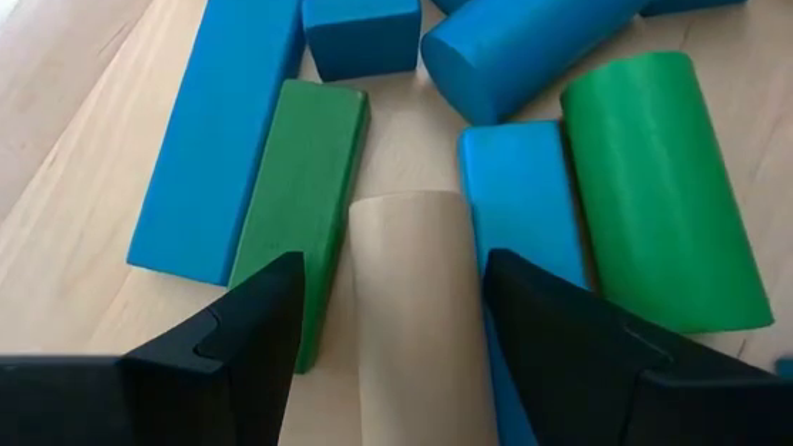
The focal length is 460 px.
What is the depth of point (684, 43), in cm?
11.8
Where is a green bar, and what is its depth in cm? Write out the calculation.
Location: (676, 267)
Endpoints: (612, 64), (697, 333)
Apparent size = sqrt((697 - 612)^2 + (333 - 64)^2) = 282 px
True size ≈ 5.6 cm
Depth = focal length * true size / apparent size = 460 * 5.6 / 282 = 9.1 cm
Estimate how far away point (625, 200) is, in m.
0.094
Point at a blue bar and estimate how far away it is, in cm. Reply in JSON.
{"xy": [247, 49], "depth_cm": 11.8}
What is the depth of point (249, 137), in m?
0.114
